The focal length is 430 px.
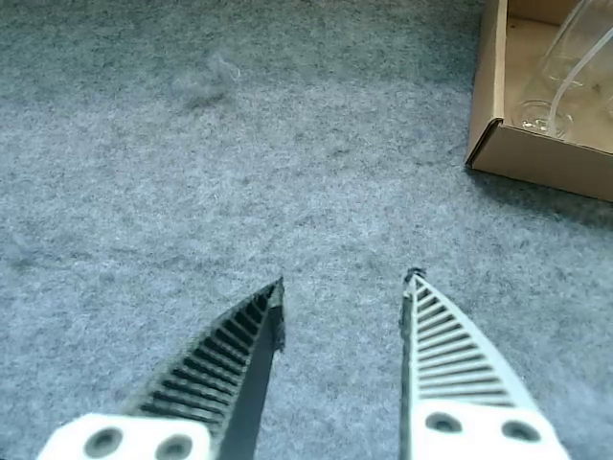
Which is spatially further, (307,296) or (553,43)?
(553,43)

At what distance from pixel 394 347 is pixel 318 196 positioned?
3.60 inches

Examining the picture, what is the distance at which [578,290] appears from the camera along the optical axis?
0.22 meters

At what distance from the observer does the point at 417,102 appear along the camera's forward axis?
28.3 centimetres

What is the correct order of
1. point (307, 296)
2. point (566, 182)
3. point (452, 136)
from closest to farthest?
point (307, 296) < point (566, 182) < point (452, 136)

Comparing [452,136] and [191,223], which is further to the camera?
[452,136]

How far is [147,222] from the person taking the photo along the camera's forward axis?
0.775 ft

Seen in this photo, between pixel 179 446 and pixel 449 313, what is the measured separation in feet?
0.21

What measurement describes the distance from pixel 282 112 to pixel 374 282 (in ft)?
0.41

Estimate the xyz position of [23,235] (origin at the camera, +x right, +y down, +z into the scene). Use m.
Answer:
(-0.150, 0.003, 0.231)

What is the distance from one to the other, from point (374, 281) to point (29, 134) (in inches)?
8.75

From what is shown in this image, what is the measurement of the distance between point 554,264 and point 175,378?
0.21 meters

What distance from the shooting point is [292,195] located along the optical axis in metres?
0.25

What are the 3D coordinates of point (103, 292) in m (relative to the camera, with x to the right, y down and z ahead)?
(-0.101, 0.031, 0.217)

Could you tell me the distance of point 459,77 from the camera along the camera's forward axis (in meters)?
0.29

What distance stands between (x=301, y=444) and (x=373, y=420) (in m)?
0.03

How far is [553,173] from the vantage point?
241 millimetres

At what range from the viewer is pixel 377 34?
1.025 ft

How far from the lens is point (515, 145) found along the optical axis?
0.23 m

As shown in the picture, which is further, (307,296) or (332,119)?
(332,119)

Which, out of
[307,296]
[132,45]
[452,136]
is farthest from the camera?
[132,45]

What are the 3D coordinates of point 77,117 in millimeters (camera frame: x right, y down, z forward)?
(-141, -70, 269)

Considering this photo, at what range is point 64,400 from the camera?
0.636 feet
